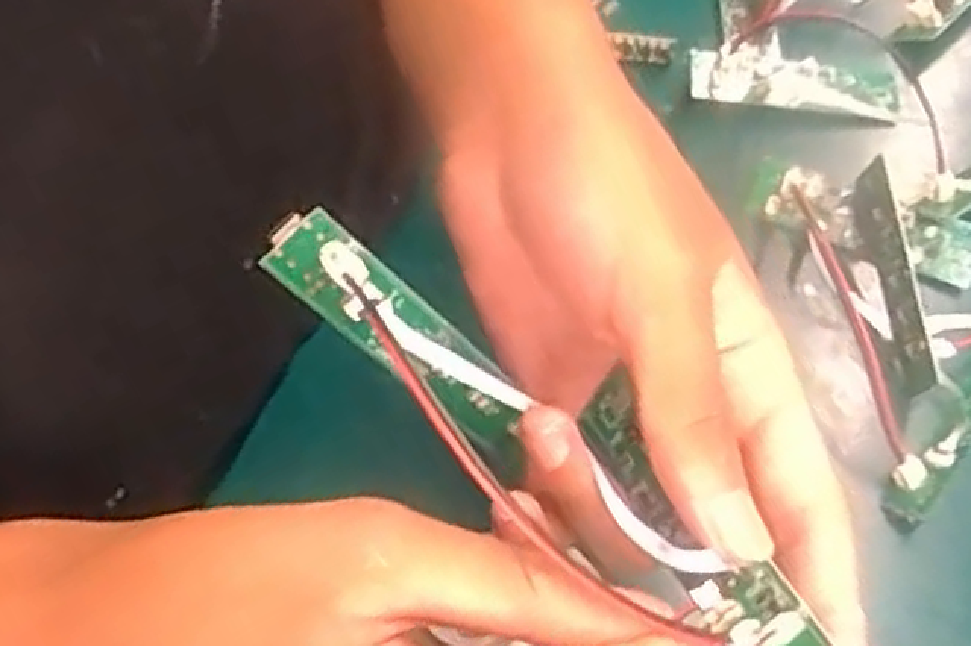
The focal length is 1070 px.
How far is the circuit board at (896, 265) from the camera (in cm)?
36.0
